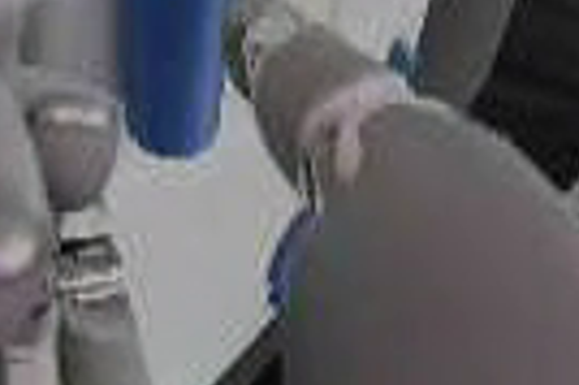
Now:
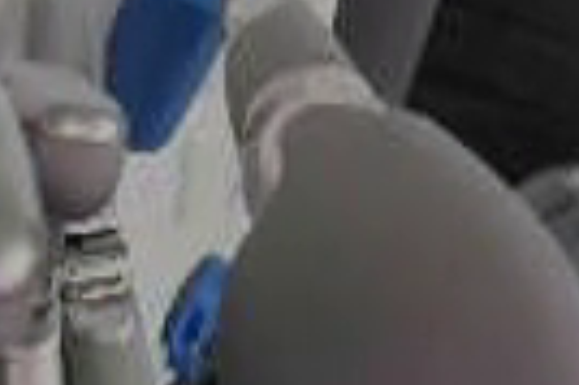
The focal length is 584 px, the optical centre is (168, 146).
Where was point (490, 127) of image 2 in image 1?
[562, 122]
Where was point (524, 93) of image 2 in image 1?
out of view
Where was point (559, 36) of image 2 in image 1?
out of view
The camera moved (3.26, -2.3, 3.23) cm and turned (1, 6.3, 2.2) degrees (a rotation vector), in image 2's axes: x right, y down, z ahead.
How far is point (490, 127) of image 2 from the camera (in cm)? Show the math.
Same point in image 1: (562, 122)
Lens distortion: too large to triangulate
Depth by eye ≈ 145.4 cm
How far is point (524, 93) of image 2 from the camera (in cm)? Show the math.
Same point in image 1: out of view, so can't triangulate
Depth by eye ≈ 158.0 cm
